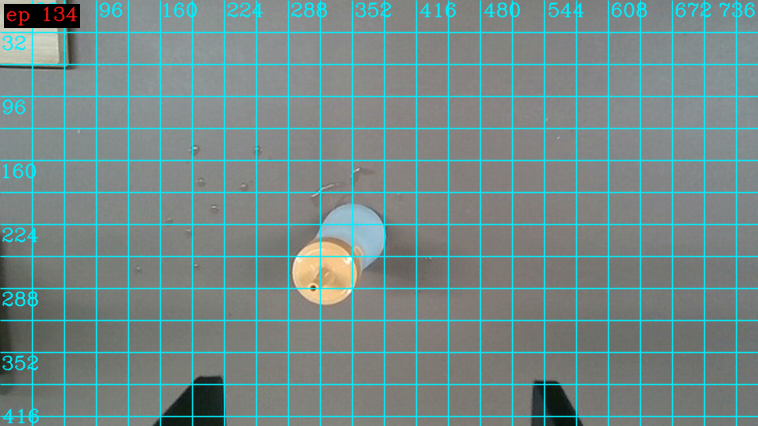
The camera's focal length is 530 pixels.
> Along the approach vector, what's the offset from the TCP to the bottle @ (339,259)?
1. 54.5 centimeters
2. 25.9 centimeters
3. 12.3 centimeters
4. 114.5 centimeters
2.
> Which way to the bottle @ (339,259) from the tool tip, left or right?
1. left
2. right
1.
